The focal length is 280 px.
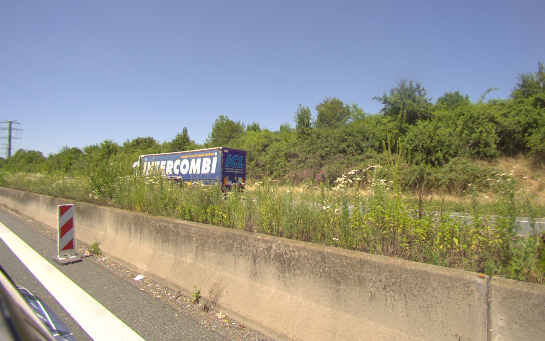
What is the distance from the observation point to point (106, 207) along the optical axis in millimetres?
5795

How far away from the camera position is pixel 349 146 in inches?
1119

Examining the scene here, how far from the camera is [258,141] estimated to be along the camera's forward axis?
38.7m

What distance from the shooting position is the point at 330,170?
88.1ft

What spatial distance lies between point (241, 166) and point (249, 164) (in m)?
0.95

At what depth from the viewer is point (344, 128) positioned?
29926 millimetres

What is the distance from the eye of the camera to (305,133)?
115 feet

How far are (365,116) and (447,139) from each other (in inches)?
404

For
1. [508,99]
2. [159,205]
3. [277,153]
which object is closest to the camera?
[159,205]

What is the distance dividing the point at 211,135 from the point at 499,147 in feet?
152

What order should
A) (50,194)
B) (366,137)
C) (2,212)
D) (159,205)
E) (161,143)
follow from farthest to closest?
(161,143) → (366,137) → (2,212) → (50,194) → (159,205)

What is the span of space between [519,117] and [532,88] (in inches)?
126

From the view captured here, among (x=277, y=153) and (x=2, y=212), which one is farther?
(x=277, y=153)

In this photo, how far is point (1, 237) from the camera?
270 inches

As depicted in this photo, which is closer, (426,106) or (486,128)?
(486,128)

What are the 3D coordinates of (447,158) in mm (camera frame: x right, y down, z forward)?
(14406, -874, 22783)

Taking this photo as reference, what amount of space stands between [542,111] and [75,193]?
27.7 metres

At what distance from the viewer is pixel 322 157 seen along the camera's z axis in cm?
2947

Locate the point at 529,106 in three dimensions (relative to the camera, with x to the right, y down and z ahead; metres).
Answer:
(18.88, -4.42, 20.46)

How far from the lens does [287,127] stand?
41.8 metres

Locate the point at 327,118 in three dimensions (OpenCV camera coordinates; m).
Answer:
(7.23, -6.07, 34.78)

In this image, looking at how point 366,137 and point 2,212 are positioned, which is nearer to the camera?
point 2,212

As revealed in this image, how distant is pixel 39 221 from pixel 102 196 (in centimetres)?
300
